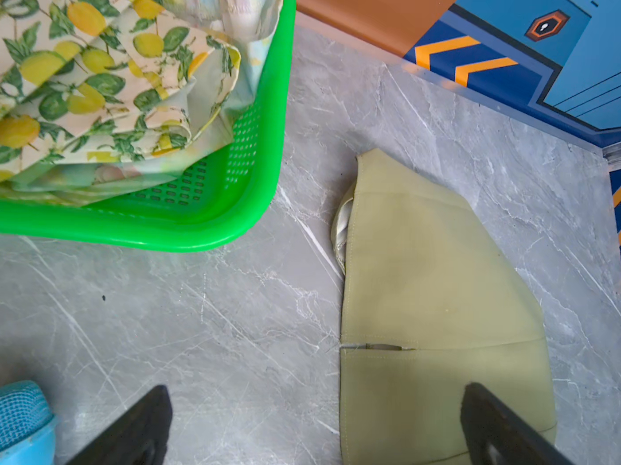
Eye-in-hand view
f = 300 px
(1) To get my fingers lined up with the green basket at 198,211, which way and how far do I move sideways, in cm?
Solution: Looks like 11.3 cm left.
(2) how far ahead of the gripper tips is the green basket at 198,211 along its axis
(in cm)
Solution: 19.3 cm.
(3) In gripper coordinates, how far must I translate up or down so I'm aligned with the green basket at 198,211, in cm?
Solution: Go 2.1 cm down.
